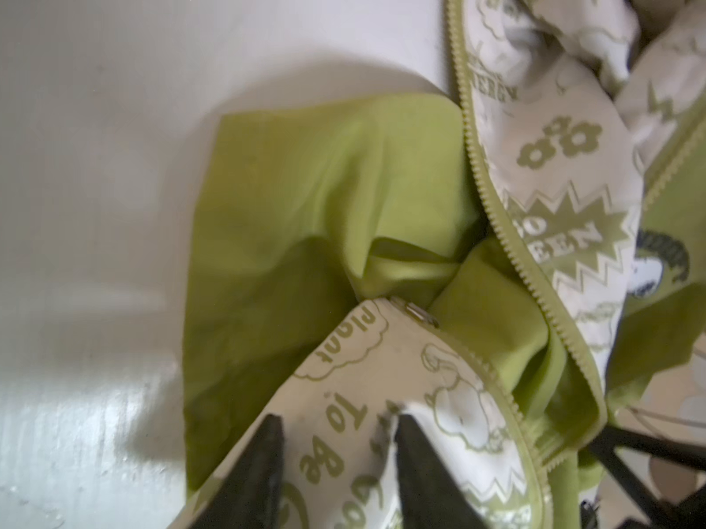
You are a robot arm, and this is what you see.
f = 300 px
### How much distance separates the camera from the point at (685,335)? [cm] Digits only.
20.6

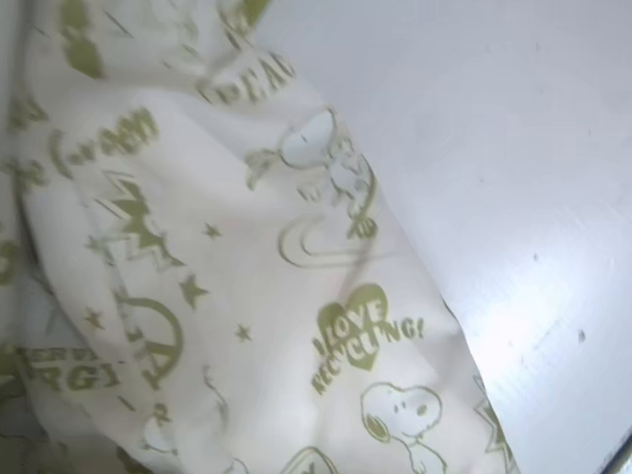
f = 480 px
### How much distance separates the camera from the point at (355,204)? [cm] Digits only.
20.2

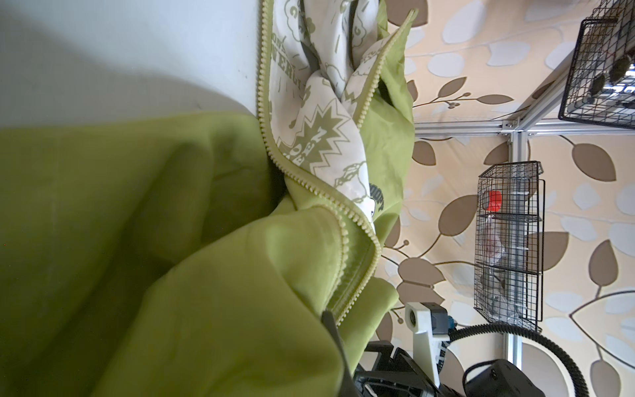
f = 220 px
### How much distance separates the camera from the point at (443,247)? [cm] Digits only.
70.0

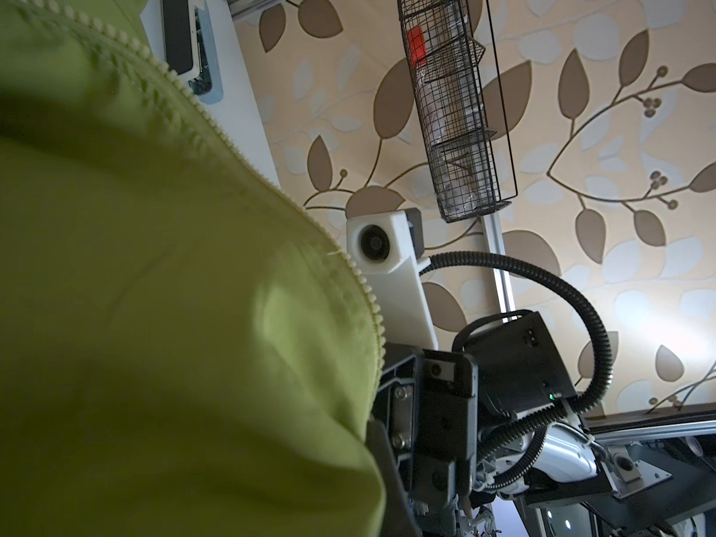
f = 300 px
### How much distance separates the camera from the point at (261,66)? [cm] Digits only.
66.0

